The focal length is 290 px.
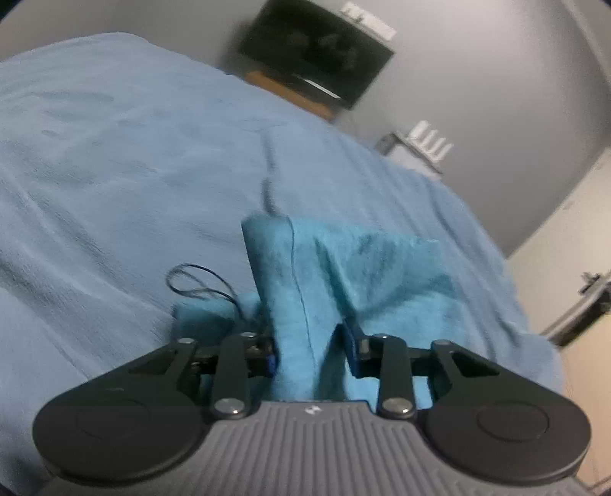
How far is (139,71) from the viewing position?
20.31 inches

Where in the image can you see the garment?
[294,290]

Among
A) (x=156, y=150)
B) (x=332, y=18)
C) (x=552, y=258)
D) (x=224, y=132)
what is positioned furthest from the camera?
(x=552, y=258)

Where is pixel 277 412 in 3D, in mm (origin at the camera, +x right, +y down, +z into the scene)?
(-9, 38, 63)

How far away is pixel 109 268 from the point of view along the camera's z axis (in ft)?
0.65

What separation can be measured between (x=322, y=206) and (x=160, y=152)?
0.30 metres

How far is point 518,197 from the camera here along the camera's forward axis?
6.958 ft

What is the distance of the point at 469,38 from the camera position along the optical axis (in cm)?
135.7

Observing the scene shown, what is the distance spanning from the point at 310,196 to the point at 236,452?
1.659 feet

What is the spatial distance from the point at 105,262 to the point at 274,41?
1.75m

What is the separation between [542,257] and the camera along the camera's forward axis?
2.17 meters

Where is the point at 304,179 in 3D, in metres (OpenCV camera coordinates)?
(-0.018, -0.157, 0.569)

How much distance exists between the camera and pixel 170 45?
144.8 centimetres

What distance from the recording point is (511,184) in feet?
6.72

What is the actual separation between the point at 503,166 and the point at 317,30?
1.78 m

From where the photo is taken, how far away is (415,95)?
5.515 ft

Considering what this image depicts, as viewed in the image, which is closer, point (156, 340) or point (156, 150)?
point (156, 340)

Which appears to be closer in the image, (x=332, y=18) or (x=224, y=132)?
(x=224, y=132)

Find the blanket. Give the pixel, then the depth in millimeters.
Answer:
(115, 172), 283 millimeters
